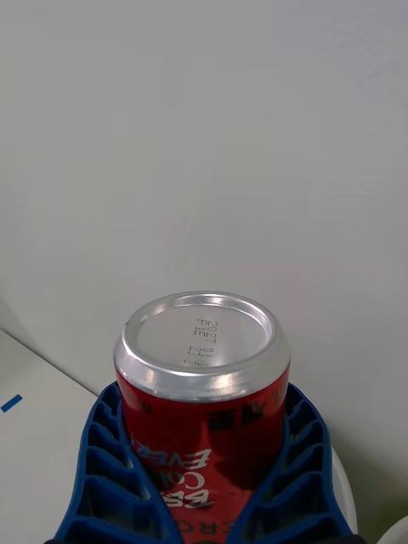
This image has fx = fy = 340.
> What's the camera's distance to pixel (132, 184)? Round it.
It's 31 cm away.
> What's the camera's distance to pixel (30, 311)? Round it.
It's 63 cm away.
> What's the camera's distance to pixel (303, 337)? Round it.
It's 28 cm away.
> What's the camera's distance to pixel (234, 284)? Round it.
It's 29 cm away.
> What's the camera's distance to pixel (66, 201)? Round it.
It's 38 cm away.
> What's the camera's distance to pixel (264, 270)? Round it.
It's 27 cm away.
